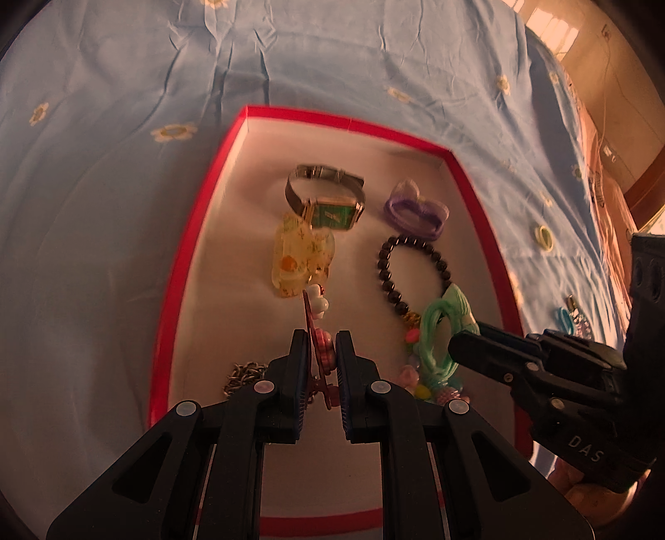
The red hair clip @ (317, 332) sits 11.5 cm from the camera.
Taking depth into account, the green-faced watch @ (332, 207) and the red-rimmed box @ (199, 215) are 8.0 cm apart.
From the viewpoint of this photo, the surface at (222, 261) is 14.3 cm away.
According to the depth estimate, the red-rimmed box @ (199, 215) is 13.0 cm from the camera.
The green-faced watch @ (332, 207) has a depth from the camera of 15.6 cm.
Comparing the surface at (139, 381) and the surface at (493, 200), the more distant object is the surface at (493, 200).
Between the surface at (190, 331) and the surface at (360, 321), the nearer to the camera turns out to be the surface at (190, 331).
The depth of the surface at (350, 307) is 14.8 cm.
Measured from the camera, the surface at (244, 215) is 16.2 cm away.
